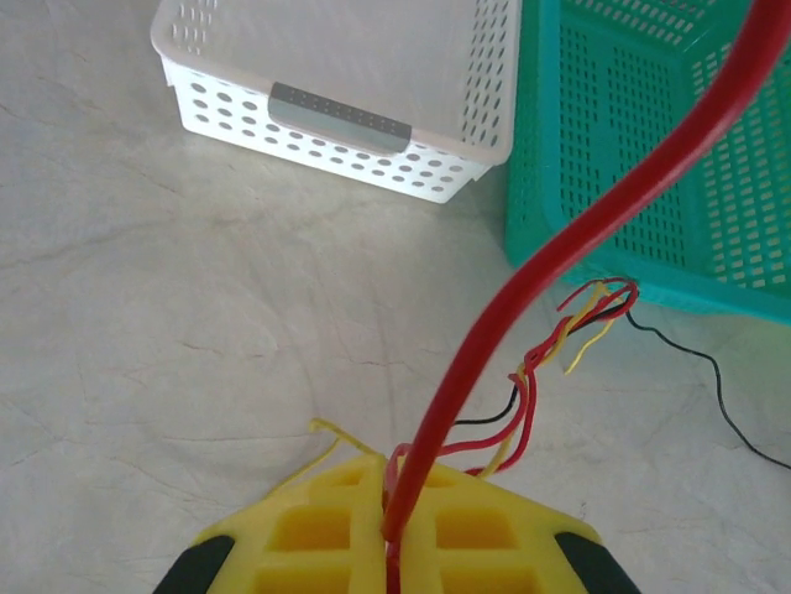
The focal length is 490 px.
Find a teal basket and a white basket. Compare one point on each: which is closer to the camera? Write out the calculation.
Teal basket: pixel (613, 71), depth ≈ 46.6 cm
White basket: pixel (386, 93), depth ≈ 37.8 cm
Compare the depths: 37.8 < 46.6
Answer: white basket
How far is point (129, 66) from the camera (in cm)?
32.5
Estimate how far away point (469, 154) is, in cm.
28.9
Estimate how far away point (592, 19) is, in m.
0.469
